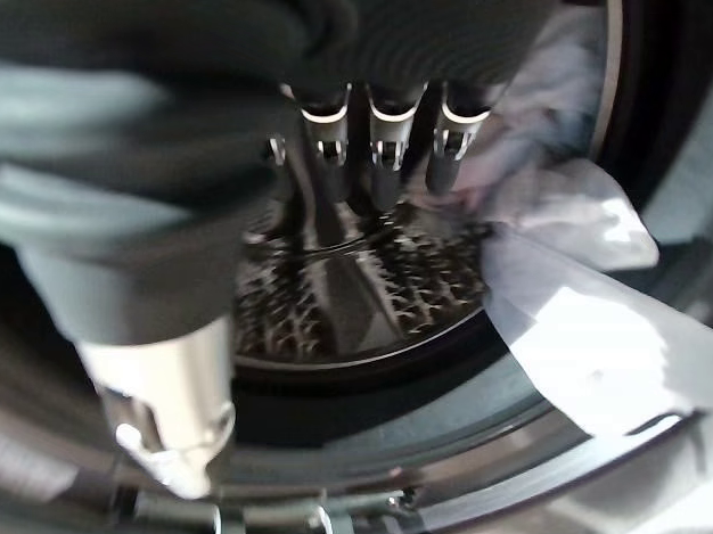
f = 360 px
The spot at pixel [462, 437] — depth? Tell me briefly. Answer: The estimated depth of the spot at pixel [462, 437] from the camera is 9 inches.
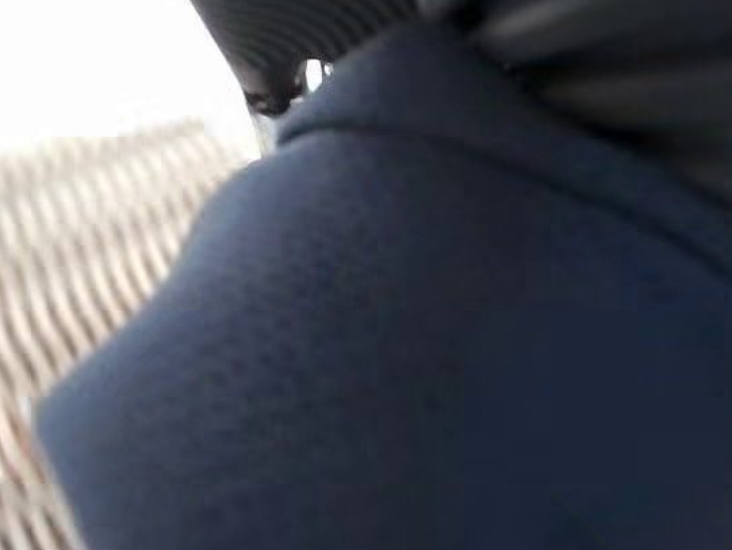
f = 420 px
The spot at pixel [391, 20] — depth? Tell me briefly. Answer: The estimated depth of the spot at pixel [391, 20] from the camera is 3 inches.
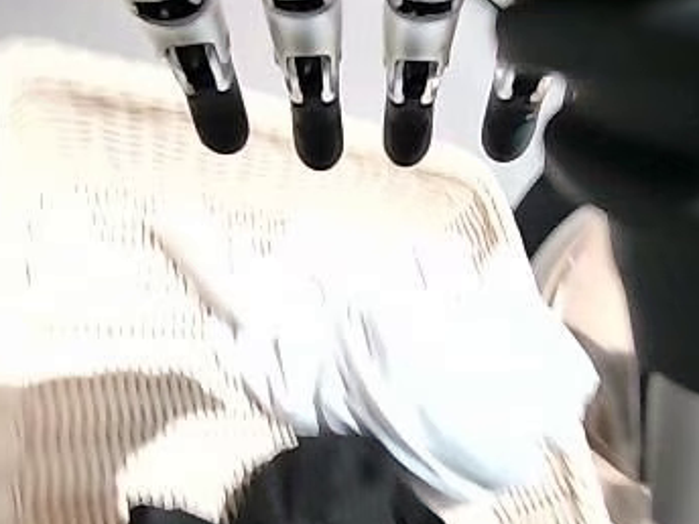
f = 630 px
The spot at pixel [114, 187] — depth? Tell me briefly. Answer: The estimated depth of the spot at pixel [114, 187] from the camera is 15 inches.
